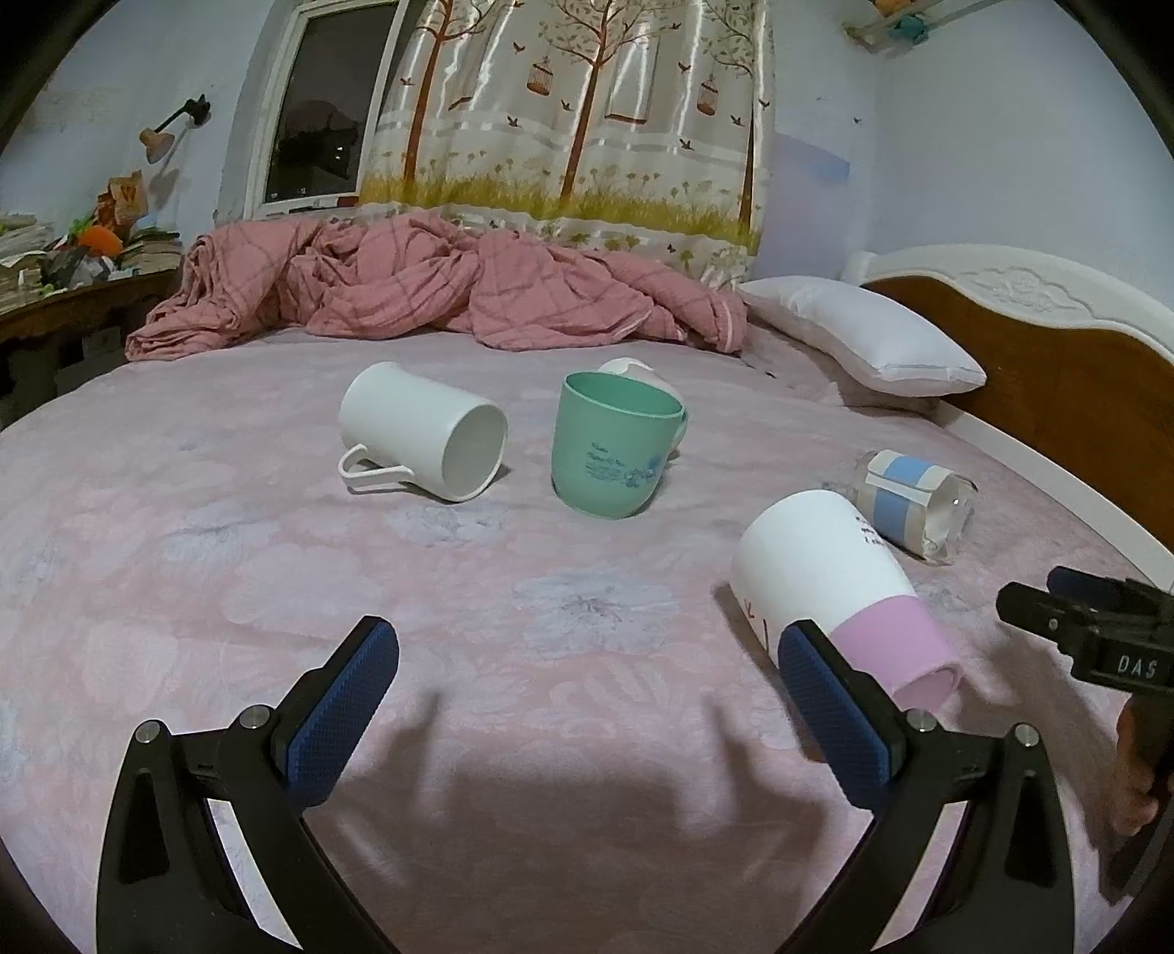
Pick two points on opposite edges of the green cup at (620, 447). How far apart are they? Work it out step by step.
Physical span ≈ 8.0 cm
Endpoints: (555, 433), (665, 458)
Span in the image = √((665 − 555)² + (458 − 433)²) = 113 px
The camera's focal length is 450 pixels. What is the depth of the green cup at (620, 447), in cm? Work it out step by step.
Distance = focal length × physical span ÷ span in the image = 450 × 8.0 ÷ 113 = 31.9 cm
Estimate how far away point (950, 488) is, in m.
0.28
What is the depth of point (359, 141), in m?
1.02
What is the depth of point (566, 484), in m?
0.33
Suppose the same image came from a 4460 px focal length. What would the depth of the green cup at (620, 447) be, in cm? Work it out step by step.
Distance = focal length × physical span ÷ span in the image = 4460 × 8.0 ÷ 113 = 315.8 cm
